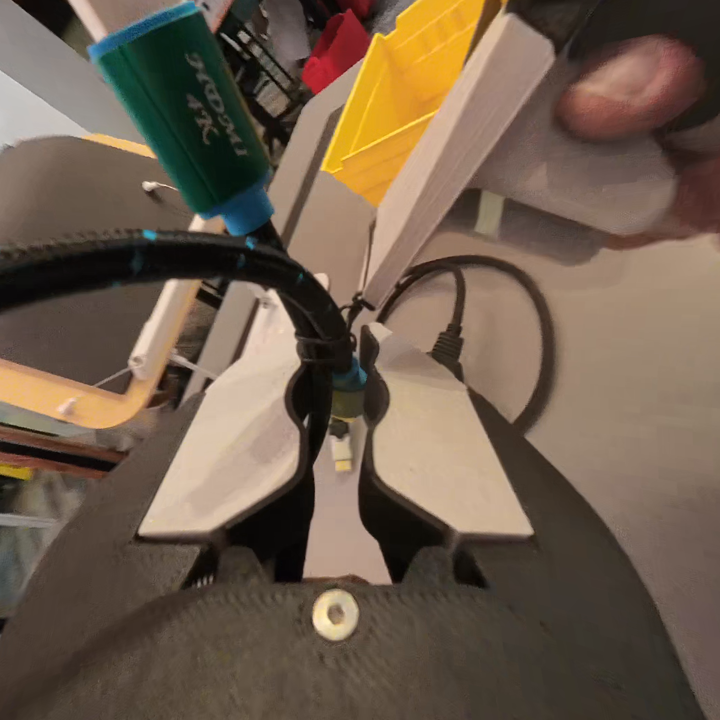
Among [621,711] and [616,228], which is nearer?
[621,711]

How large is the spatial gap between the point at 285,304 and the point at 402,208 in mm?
37

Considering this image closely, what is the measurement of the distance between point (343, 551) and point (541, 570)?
1.009 feet

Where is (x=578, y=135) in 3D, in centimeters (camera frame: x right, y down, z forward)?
(5.0, -5.2, 8.9)

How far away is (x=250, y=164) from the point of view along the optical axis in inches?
2.60

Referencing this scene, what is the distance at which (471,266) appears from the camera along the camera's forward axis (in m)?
0.361

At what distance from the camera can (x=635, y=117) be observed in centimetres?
8.2

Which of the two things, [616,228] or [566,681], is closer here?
[566,681]

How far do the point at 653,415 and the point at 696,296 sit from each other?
79mm

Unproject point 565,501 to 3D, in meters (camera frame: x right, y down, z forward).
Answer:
(0.037, 0.026, 0.070)

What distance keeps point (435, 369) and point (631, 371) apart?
206mm

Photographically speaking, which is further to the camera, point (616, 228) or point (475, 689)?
point (616, 228)

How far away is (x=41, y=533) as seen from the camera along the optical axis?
352.4 centimetres

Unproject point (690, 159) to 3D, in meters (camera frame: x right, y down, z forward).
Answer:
(0.081, -0.049, 0.096)

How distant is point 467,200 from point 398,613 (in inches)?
4.25

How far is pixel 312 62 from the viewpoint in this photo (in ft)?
7.820

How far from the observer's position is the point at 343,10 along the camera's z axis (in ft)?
9.399

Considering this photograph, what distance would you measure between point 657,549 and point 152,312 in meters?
0.447

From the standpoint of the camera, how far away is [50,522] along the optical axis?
317.5cm

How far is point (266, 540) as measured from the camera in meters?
0.069

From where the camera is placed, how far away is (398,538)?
0.233 ft
